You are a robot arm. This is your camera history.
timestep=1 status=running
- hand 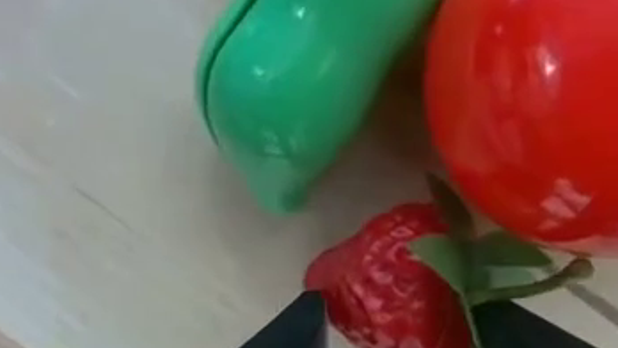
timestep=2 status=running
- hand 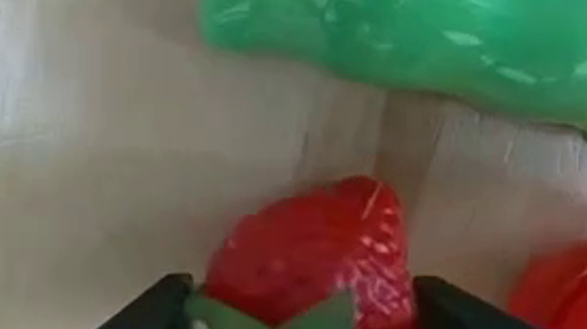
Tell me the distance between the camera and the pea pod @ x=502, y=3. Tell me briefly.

Looks like 90 mm.

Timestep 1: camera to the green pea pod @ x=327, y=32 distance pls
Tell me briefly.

90 mm.

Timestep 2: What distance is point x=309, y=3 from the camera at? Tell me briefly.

Maybe 90 mm.

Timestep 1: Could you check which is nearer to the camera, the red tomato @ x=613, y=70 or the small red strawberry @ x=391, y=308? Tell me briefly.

It's the red tomato.

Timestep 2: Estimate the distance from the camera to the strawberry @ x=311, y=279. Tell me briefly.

94 mm, roughly.

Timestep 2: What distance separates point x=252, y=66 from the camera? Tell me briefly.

Estimated at 111 mm.

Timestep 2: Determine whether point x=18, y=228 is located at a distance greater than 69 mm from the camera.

yes

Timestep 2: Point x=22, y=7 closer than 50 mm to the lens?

no

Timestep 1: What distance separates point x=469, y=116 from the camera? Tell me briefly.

It's roughly 84 mm from the lens.

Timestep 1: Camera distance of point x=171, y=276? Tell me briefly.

About 131 mm from the camera.

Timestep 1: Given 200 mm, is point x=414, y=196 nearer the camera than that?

yes

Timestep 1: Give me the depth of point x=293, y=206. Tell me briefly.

I'd say 112 mm.

